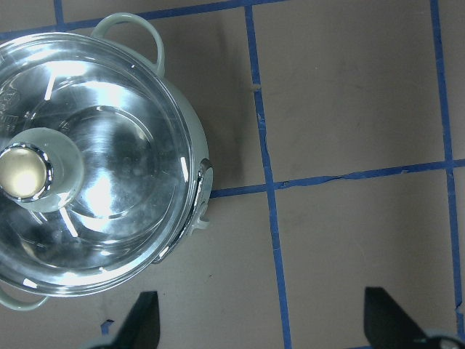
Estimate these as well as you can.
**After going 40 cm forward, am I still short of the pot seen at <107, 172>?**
No.

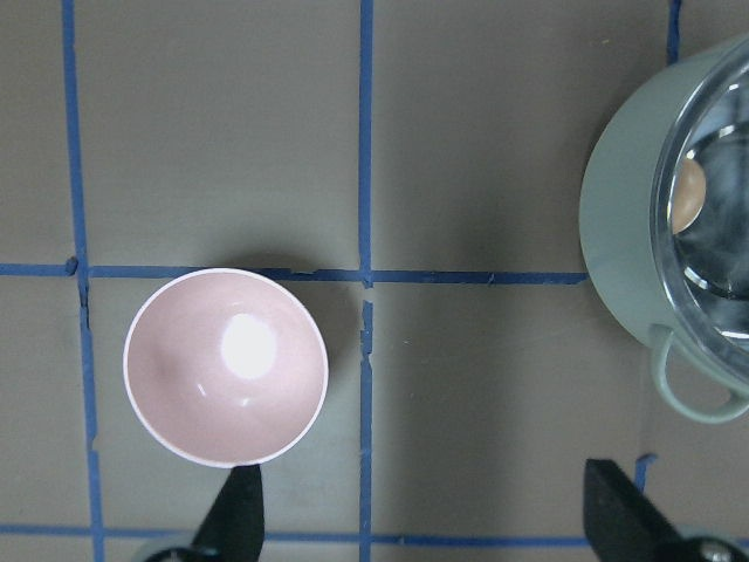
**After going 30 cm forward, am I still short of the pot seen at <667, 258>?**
No.

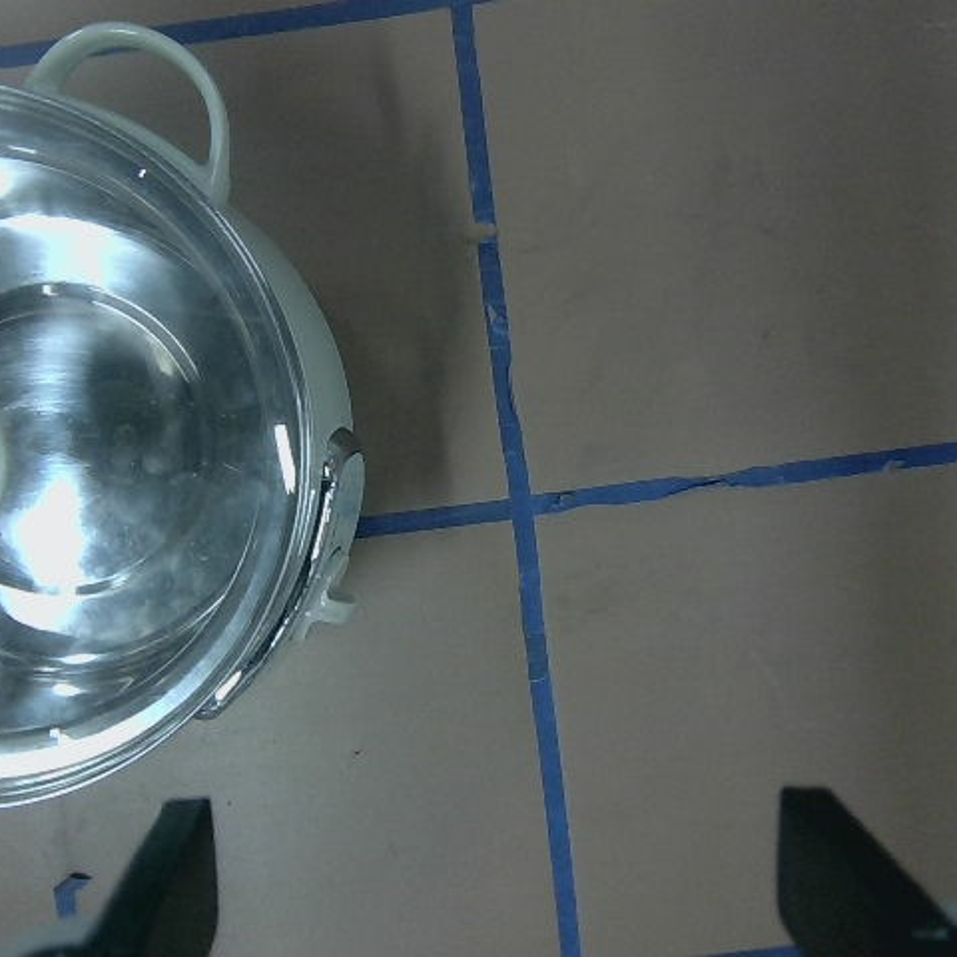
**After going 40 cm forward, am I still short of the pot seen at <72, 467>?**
No.

